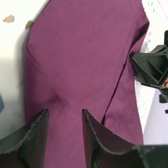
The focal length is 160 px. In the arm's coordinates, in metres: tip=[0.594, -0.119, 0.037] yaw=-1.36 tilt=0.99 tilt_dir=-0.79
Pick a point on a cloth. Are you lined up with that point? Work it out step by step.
Cloth: at (122, 103)
Where the gripper would land if it went straight down: (53, 105)
Gap right in the image ~ 0.179 m
Gap up in the image ~ -0.072 m
Image right, in the arm's axes = (cos(yaw), sin(yaw)) = (cos(-1.36), sin(-1.36)) = (0.209, -0.978)
Image up, in the arm's axes = (-sin(yaw), cos(yaw)) = (0.978, 0.209)
Move = gap right * image right + gap up * image up = 0.179 * (0.209, -0.978) + (-0.072) * (0.978, 0.209) = (-0.033, -0.190) m
Target = tip + move = (0.594, -0.119) + (-0.033, -0.190) = (0.561, -0.309) m
Length of the move = sqrt((-0.033)**2 + (-0.190)**2) = 0.193 m
Lined up (within 0.02 m)? 0.193 >= 0.02, so no
